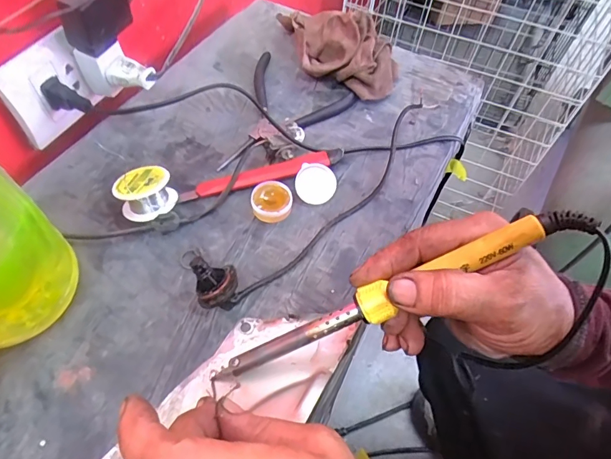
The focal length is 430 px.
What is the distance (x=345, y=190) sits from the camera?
373mm

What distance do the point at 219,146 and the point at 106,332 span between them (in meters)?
0.186

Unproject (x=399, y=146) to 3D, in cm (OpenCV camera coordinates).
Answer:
(8.9, -7.8, 40.7)

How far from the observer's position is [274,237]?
0.345m

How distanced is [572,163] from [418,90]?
0.538 m

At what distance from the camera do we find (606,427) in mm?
372

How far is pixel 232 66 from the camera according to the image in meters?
0.455

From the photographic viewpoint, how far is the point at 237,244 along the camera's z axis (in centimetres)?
34.2

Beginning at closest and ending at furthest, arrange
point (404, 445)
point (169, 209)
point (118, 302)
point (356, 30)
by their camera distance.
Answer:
1. point (118, 302)
2. point (169, 209)
3. point (356, 30)
4. point (404, 445)

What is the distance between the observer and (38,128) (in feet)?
1.186

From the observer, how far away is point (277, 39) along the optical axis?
1.582 feet

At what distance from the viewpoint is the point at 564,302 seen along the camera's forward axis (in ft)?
0.815

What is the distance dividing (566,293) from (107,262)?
12.40 inches

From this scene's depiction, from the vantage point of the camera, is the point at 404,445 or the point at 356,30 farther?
the point at 404,445

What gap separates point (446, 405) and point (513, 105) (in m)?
1.047

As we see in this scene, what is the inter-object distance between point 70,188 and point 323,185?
0.695ft

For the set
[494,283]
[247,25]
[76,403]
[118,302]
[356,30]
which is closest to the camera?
[494,283]

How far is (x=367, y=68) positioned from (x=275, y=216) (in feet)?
0.601

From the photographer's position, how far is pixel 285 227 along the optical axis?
352 millimetres

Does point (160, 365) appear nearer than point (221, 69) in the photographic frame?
Yes

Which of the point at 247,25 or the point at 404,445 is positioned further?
the point at 404,445

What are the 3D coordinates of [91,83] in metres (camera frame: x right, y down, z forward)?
(-0.193, -0.131, 0.389)

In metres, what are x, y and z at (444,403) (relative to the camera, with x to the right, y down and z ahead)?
(0.142, 0.179, 0.442)
